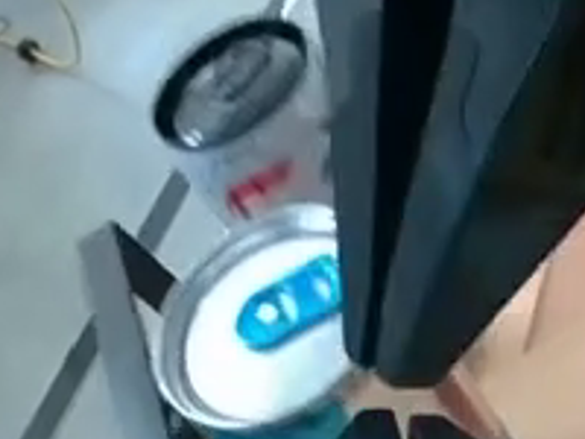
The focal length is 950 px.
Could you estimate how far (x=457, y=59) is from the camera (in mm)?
120

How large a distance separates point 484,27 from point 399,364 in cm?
4.7

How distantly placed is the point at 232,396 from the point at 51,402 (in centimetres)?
166.6

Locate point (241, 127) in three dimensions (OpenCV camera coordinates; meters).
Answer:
(-0.015, -0.026, 0.276)

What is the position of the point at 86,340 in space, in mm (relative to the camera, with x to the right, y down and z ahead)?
(-396, 235, 1820)

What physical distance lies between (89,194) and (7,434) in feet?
1.912

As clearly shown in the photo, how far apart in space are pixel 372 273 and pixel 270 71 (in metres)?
0.162

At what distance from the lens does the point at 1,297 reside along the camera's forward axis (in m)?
2.037

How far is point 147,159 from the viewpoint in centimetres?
208.7

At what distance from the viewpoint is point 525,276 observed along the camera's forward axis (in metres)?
0.134

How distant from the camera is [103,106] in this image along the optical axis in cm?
230.4

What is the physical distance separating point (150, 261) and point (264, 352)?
0.222 feet

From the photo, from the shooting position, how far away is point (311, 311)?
0.606ft

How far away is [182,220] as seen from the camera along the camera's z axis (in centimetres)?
189.8

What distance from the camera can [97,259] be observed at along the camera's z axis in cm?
22.7

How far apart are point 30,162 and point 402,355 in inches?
89.43

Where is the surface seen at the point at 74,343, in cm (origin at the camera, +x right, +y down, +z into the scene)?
(-42.0, 24.2, 182.7)

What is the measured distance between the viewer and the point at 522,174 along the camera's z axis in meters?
0.122
